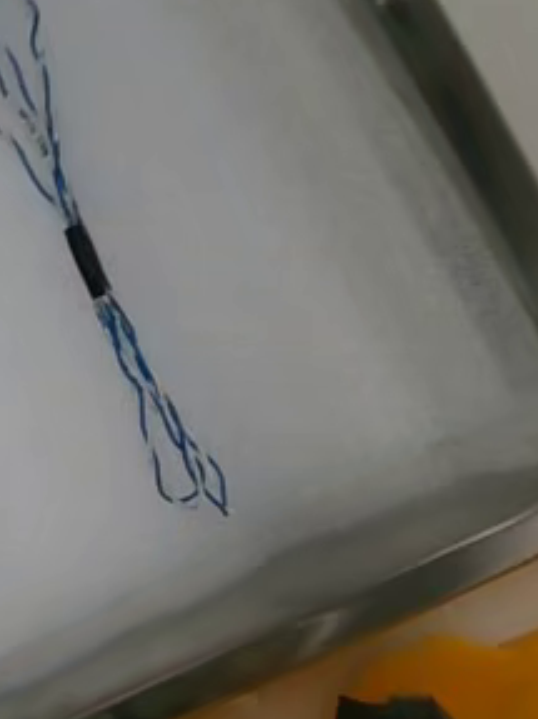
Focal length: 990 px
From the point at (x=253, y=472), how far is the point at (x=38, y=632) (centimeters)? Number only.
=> 7.2
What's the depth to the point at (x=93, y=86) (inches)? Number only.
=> 8.7
